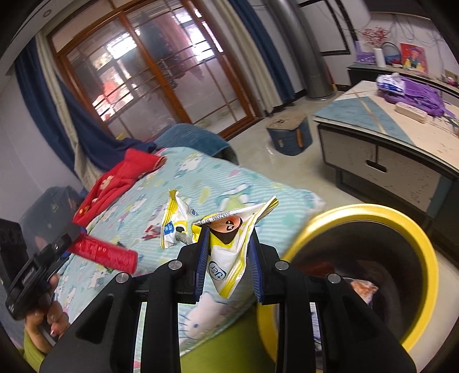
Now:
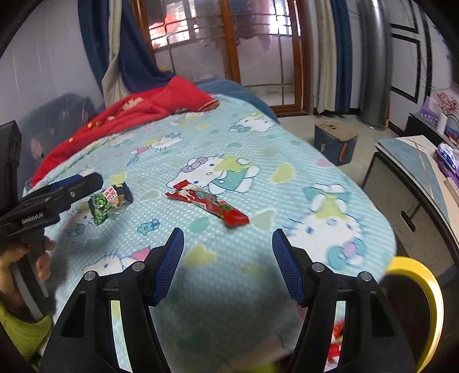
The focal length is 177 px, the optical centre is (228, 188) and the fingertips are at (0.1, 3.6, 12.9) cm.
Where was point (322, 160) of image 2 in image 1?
[233, 171]
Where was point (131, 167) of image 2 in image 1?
[120, 230]
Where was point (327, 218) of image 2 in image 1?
[227, 212]
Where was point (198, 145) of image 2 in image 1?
[156, 199]
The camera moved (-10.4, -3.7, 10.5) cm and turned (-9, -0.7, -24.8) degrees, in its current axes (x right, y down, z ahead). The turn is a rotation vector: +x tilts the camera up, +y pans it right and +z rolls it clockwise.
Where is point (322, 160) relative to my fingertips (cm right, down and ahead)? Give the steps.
Same point in image 1: (233, 171)
Lens distortion: too large to triangulate
Depth by eye: about 24.3 cm
Right of the camera: about 14.5 cm
Down from the camera: about -4.3 cm
Offset = (right, down, depth) - fingertips = (14.5, -4.3, 24.3) - (0.1, 3.6, 12.9) = (14.4, -7.9, 11.4) cm
Between the fingers? no
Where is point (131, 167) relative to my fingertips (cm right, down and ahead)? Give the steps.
Same point in image 1: (120, 230)
Lens distortion: too large to triangulate
Depth by eye: about 30.4 cm
Right of the camera: about -18.7 cm
Down from the camera: about -4.1 cm
Offset = (right, down, depth) - fingertips = (-18.7, -4.1, 30.4) - (0.1, 3.6, 12.9) = (-18.8, -7.7, 17.5) cm
Between the fingers? no
